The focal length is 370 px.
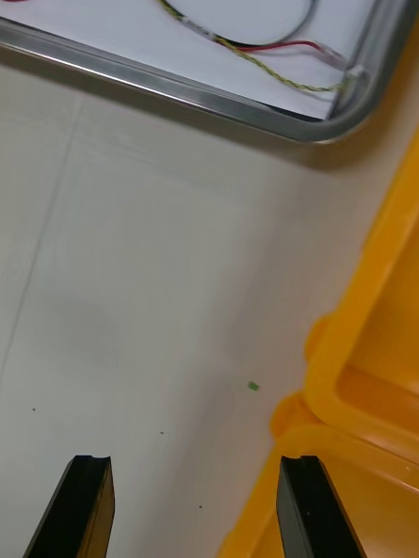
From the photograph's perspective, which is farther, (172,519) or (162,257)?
(172,519)

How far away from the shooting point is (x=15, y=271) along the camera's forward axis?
0.28 meters

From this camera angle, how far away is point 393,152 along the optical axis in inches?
9.53

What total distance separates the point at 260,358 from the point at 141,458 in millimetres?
125

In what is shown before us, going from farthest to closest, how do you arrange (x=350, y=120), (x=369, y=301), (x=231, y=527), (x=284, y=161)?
(x=231, y=527)
(x=284, y=161)
(x=350, y=120)
(x=369, y=301)

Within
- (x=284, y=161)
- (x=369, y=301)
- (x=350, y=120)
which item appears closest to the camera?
(x=369, y=301)

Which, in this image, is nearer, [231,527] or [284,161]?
[284,161]

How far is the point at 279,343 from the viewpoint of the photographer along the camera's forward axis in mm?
265

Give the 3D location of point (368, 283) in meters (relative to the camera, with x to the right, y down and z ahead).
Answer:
(0.080, 0.002, 0.188)

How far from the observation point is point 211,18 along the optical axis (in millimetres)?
247

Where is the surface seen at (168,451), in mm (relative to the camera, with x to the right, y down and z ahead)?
(-32, 134, 284)

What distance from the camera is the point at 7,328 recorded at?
290 millimetres

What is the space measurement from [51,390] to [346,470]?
23.2 cm

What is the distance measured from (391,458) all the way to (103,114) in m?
0.28

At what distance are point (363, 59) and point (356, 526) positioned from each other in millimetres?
322

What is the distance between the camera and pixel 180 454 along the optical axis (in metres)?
0.28

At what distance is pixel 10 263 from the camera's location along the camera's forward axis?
28.3 centimetres

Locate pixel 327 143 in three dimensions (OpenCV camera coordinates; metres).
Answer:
(0.073, -0.085, 0.235)

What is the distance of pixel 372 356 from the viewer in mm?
256

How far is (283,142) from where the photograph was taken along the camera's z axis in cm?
25.1

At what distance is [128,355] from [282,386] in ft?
0.38

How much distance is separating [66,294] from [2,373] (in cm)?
9.1

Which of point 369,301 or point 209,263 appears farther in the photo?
point 209,263
